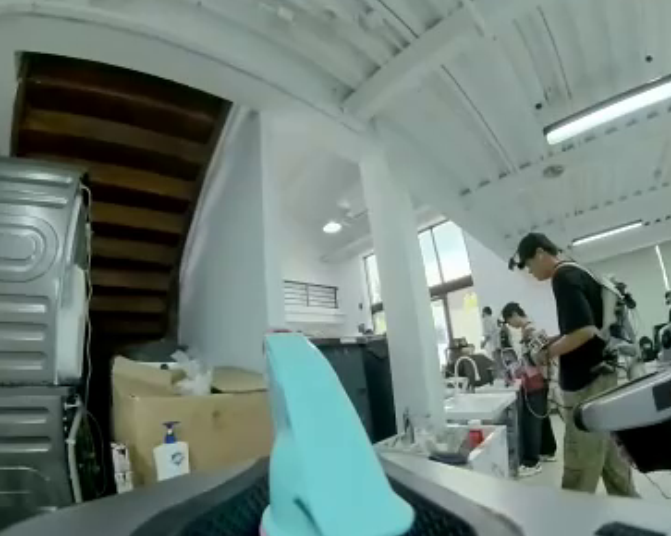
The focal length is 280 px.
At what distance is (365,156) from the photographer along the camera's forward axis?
6.913 ft

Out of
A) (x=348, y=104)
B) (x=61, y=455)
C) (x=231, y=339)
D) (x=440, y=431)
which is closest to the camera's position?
(x=61, y=455)

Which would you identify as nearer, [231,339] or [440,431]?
[440,431]

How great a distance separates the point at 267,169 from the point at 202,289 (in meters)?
1.028

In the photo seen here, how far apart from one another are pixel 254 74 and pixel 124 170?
3.324 feet

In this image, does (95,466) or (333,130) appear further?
(333,130)

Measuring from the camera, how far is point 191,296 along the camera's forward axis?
216.5cm

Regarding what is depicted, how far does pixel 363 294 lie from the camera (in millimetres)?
6514

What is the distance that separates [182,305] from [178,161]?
135.5cm

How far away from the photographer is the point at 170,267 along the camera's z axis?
205.3cm

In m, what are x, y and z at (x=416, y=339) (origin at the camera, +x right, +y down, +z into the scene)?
(0.481, 0.404, 1.569)

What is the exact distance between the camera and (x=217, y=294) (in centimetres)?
169.1

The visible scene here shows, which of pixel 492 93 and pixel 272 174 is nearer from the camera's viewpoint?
pixel 272 174

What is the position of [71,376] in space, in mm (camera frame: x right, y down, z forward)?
(-941, 344, 690)

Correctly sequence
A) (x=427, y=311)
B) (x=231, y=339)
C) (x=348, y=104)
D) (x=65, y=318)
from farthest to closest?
(x=348, y=104) > (x=427, y=311) > (x=231, y=339) > (x=65, y=318)

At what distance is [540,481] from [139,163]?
379.8 cm

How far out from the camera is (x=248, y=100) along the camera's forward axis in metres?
1.500

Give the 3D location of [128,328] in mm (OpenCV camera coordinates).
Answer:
(-1855, 476, 2071)

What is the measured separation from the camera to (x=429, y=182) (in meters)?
2.790

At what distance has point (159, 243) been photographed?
6.457 feet

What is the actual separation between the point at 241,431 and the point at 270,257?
79.7cm

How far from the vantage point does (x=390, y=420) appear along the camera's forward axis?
161.3 cm

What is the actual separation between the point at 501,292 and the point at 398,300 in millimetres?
5177
